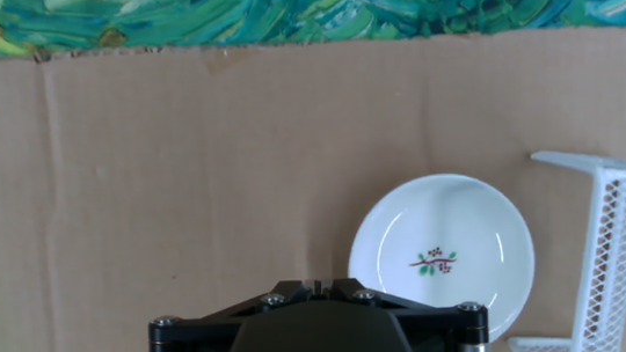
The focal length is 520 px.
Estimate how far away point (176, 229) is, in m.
0.284
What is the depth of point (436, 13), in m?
0.292
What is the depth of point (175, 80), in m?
0.277
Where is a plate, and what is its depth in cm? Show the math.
Position in the image: (443, 254)
Endpoints: (371, 211), (532, 281)
Span in pixels = sqrt((532 - 371)^2 + (281 - 211)^2) = 176 px
True span ≈ 9.7 cm
Distance = focal length * true span / span in pixels = 520 * 9.7 / 176 = 28.7 cm
